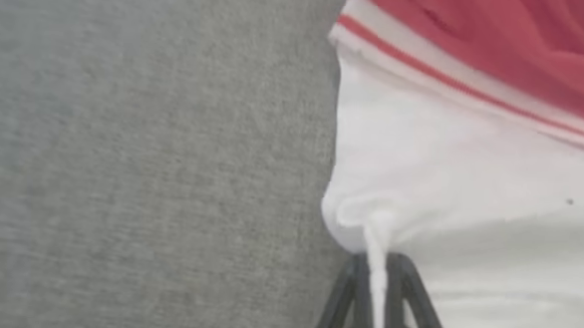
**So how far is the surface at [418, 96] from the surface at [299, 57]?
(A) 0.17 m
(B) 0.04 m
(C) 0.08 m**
B

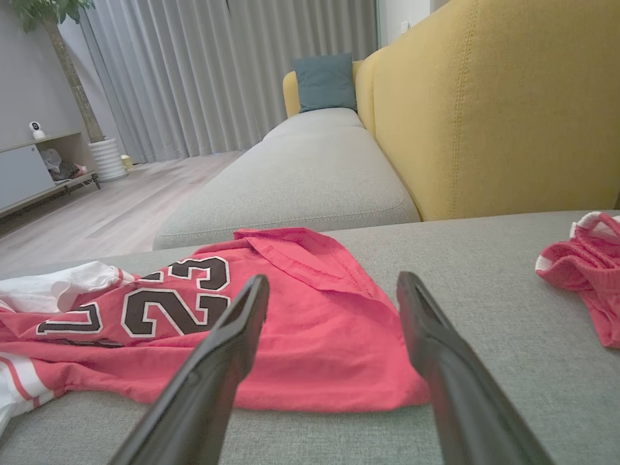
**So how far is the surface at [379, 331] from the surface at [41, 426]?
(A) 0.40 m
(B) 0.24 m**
B

